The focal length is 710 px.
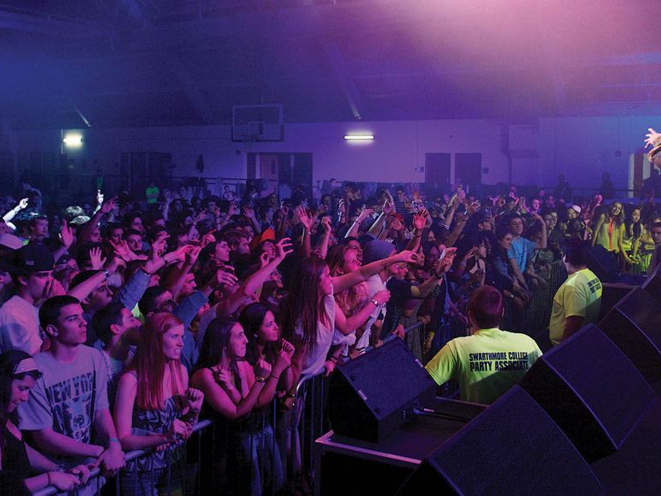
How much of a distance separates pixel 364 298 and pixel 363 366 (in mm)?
1764

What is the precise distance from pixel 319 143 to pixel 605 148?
9.13 m

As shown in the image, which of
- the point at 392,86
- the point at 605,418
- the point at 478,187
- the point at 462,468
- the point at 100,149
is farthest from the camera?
the point at 100,149

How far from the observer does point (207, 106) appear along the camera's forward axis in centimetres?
2415

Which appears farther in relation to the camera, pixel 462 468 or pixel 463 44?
pixel 463 44

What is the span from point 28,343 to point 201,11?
754 inches

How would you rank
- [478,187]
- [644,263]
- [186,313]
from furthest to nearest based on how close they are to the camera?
1. [478,187]
2. [644,263]
3. [186,313]

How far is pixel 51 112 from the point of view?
28.0 metres

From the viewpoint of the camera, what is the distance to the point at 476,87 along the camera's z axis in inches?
789

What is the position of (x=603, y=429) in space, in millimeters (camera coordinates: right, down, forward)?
(1194, 793, 3021)

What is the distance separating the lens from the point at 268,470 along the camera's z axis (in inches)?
146

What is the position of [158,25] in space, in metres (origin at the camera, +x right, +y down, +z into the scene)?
(-5.26, -6.87, 22.45)

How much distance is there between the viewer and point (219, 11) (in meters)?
21.5

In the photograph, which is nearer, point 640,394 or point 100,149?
point 640,394

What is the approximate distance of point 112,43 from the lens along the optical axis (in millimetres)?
23018

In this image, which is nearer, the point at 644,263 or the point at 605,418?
the point at 605,418

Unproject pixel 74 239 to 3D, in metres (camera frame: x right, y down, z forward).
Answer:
(-2.62, -0.08, 7.54)

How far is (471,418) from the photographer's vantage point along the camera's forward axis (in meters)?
3.20

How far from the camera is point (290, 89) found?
23.0 meters

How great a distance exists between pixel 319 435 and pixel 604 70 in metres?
16.8

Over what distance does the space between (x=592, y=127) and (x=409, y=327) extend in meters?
16.8

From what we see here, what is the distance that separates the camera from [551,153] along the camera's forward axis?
20.2 meters

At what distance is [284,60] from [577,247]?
59.2 feet
